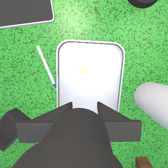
Question: how far ahead of the gripper tips is the phone at pixel [21, 12] along its axis
Answer: 0.067 m

Question: Straight-line distance, gripper fingertips to the block at pixel [142, 163]?
Answer: 0.261 m

Question: gripper has to go left to reach the phone at pixel [21, 12]?
Answer: Yes

Question: In the wrist-mounted camera's picture, how far above or below the tool's aim does the phone at pixel [21, 12] appear?
Answer: 0.192 m up

